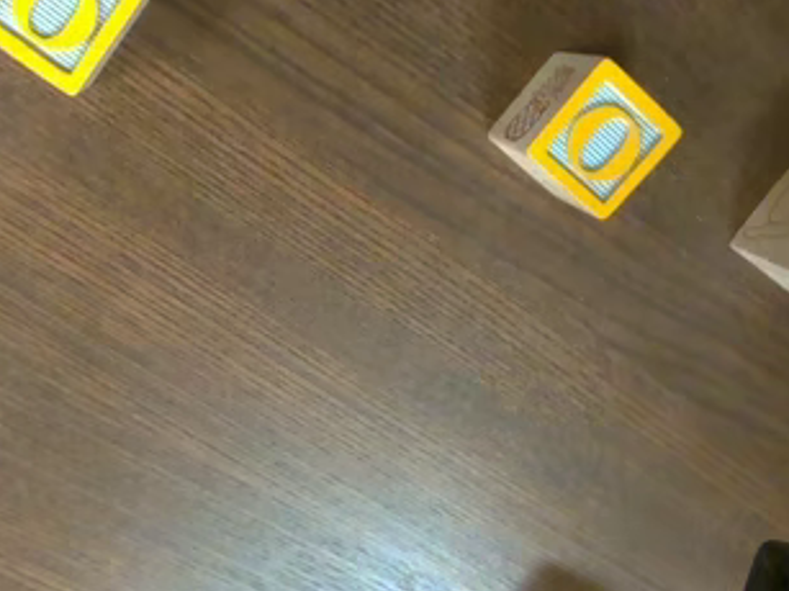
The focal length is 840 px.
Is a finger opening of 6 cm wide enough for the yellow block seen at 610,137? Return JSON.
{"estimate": true}
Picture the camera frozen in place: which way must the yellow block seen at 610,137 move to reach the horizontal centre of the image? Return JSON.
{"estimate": "left"}
